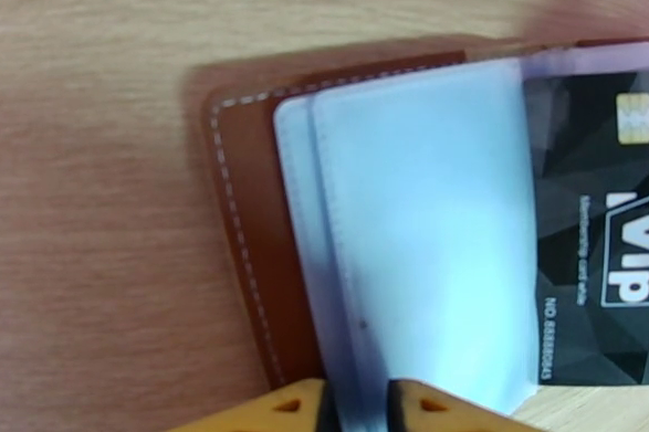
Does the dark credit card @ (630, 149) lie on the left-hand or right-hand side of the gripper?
right

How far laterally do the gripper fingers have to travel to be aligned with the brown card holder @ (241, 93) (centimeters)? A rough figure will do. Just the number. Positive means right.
-2

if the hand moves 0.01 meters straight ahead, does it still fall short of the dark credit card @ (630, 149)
yes

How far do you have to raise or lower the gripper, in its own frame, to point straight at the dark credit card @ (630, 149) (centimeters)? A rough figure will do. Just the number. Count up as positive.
4

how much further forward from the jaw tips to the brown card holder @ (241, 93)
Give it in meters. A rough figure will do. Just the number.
0.02

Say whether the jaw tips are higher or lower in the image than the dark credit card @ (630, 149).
lower

